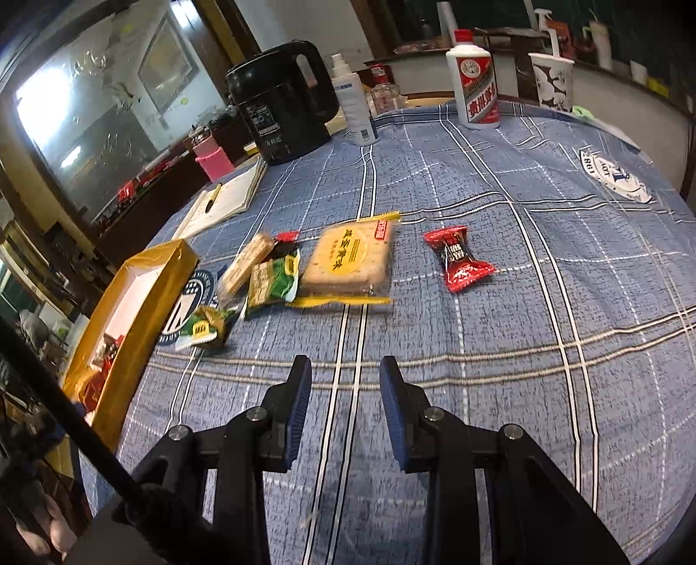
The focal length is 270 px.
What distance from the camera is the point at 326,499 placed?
0.121 m

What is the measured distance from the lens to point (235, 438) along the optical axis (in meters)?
0.065

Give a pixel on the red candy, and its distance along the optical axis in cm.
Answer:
[459,260], 18.5 cm

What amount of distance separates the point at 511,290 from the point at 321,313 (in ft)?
0.479

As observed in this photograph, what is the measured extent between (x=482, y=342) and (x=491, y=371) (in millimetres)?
21

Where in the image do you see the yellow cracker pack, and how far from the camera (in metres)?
(348, 261), 0.209 metres

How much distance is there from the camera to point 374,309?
0.647 feet

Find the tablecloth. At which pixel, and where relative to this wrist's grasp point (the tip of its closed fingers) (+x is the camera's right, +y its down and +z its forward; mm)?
[500, 330], offset (100, -12, 22)

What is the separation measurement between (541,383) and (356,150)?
412mm

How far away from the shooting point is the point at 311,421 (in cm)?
15.7

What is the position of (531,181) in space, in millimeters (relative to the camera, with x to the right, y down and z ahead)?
(210, -127, 229)

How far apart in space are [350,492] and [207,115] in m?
1.853

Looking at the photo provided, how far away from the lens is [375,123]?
1.364ft

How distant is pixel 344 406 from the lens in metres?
0.157

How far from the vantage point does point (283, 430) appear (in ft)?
0.237

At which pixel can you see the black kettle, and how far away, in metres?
(283, 109), 0.400 metres

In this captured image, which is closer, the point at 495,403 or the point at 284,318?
the point at 495,403

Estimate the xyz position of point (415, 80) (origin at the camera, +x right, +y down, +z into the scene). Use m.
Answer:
(0.393, -1.187, 1.099)

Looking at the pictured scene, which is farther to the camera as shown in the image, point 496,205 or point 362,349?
point 496,205

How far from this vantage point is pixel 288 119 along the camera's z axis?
41.6 cm

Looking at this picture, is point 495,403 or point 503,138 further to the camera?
point 503,138
